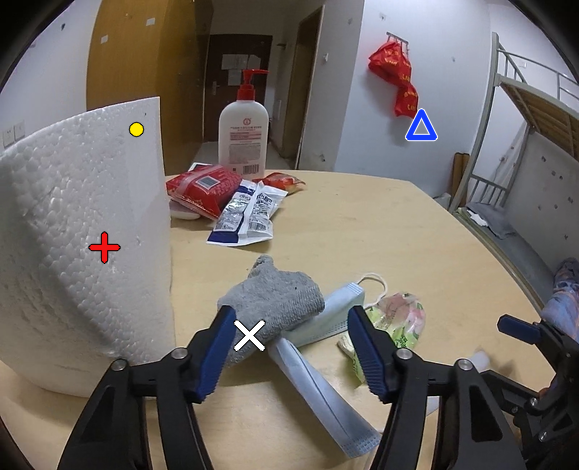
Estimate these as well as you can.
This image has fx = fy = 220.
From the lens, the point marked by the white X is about 11.5 centimetres away.
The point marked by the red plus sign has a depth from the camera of 6.2 centimetres.
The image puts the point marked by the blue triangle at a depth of 138.9 centimetres.
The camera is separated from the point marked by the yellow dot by 9.0 centimetres.
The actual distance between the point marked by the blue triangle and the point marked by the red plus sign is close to 205.6 centimetres.
